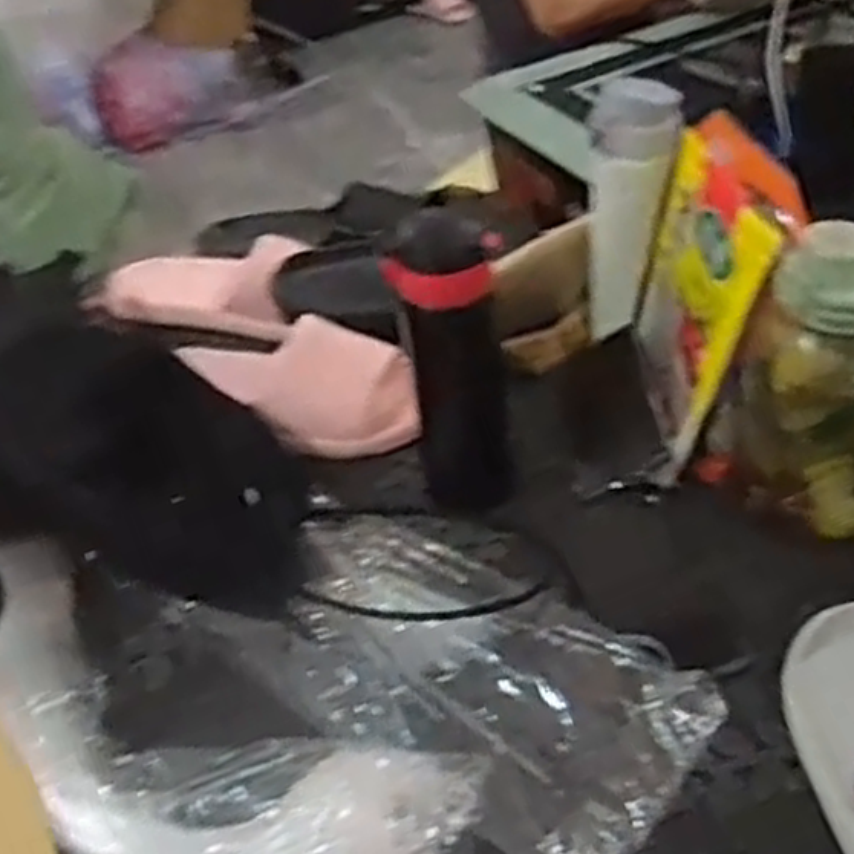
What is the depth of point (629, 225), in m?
0.863
